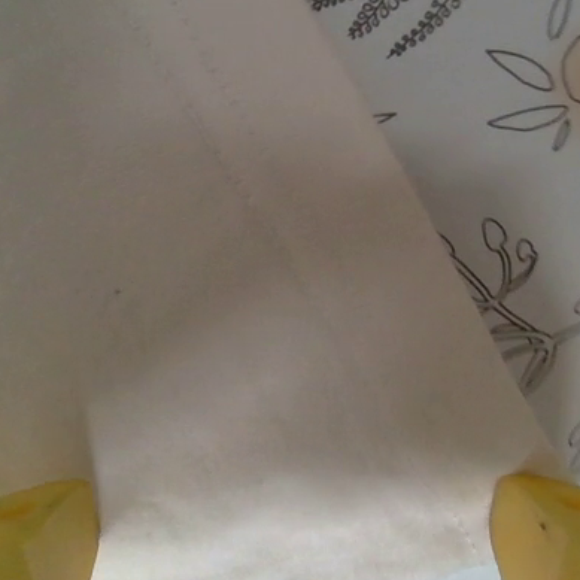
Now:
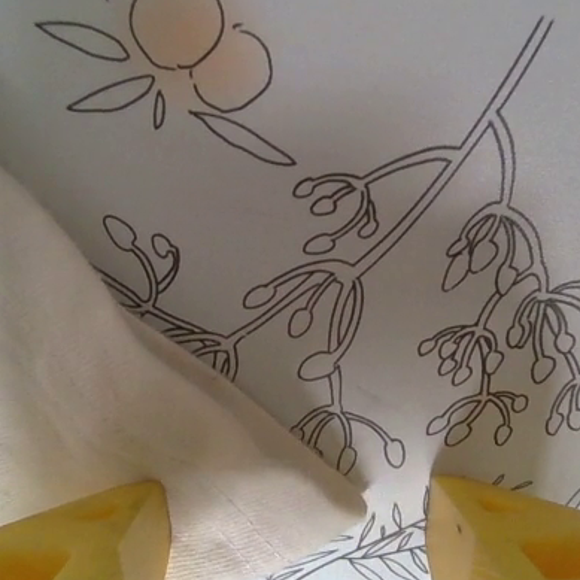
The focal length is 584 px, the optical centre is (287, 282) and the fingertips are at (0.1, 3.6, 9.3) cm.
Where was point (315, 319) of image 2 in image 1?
out of view
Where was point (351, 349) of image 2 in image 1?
out of view
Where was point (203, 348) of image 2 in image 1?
[528, 344]
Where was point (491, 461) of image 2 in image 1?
out of view
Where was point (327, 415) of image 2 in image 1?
out of view
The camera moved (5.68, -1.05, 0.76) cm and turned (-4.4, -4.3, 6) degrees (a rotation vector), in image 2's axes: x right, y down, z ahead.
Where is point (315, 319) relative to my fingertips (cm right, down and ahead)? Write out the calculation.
In image 1: out of view, so can't triangulate
Estimated depth ≈ 7.9 cm
Right of the camera = (x - centre x) · depth / focal length = (315 - 287) · 7.9 / 584 = 0.4 cm
Down from the camera = (y - centre y) · depth / focal length = (319 - 282) · 7.9 / 584 = 0.5 cm
From the fingertips = (right, down, depth) - fingertips = (0.4, 0.5, 7.9) - (0.1, 3.6, 9.3) = (0.3, -3.1, -1.4) cm
Would the fingertips close on that exact spot? no
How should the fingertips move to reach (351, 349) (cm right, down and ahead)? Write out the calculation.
In image 1: out of view, so can't triangulate
Estimated depth ≈ 8.1 cm
Right of the camera = (x - centre x) · depth / focal length = (351 - 287) · 8.1 / 584 = 0.9 cm
Down from the camera = (y - centre y) · depth / focal length = (349 - 282) · 8.1 / 584 = 0.9 cm
From the fingertips = (right, down, depth) - fingertips = (0.9, 0.9, 8.1) - (0.1, 3.6, 9.3) = (0.8, -2.7, -1.2) cm
Would the fingertips close on that exact spot? no
